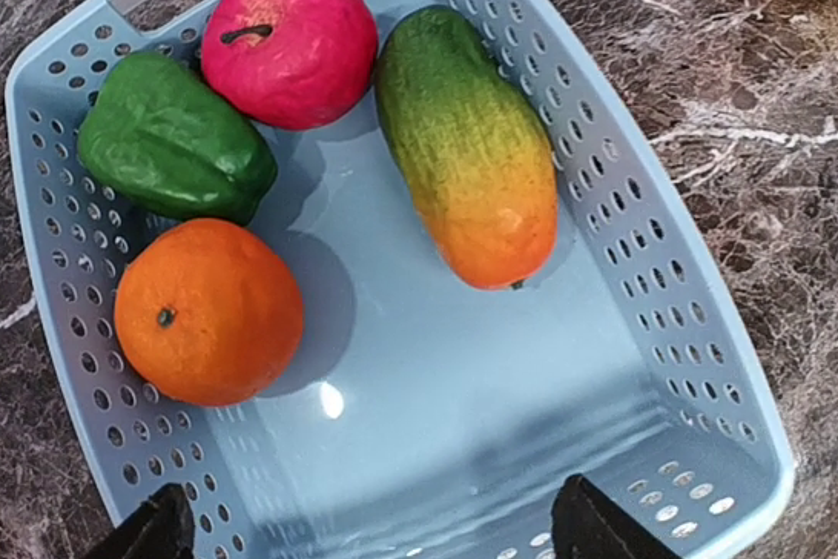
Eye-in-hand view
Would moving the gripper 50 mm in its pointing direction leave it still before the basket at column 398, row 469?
yes
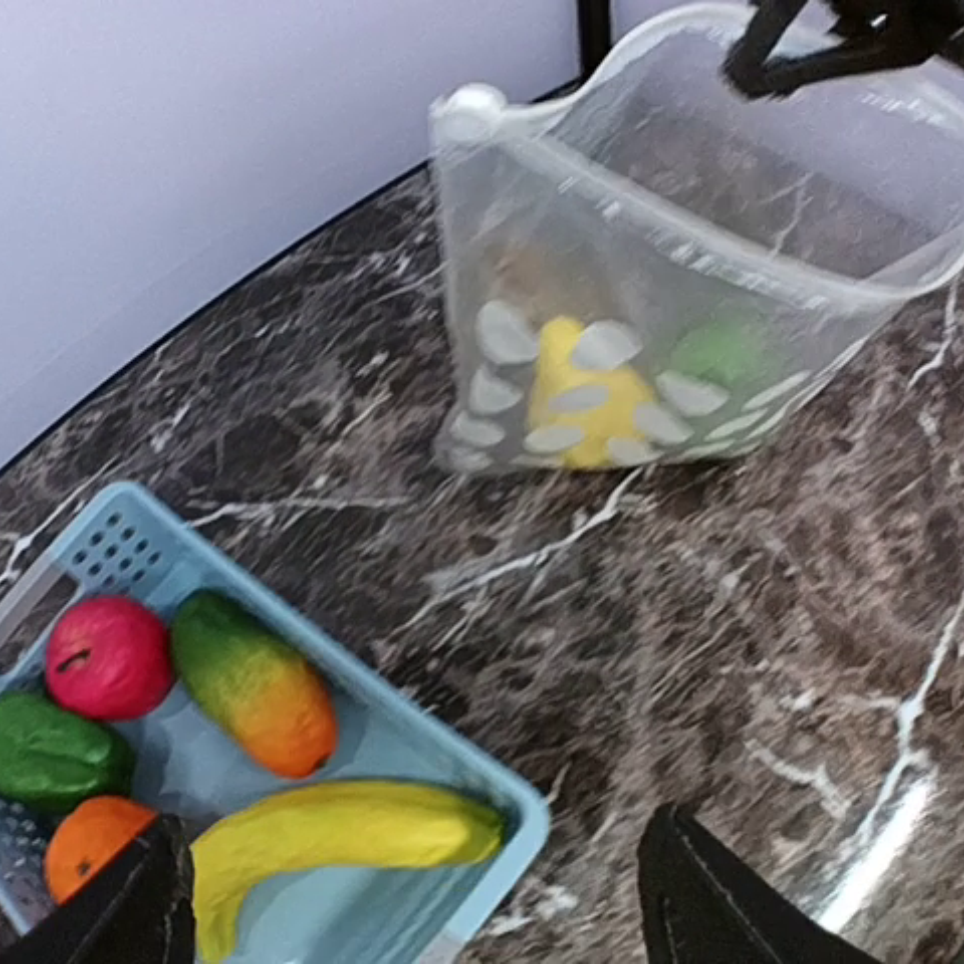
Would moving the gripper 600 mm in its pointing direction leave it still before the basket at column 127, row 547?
no
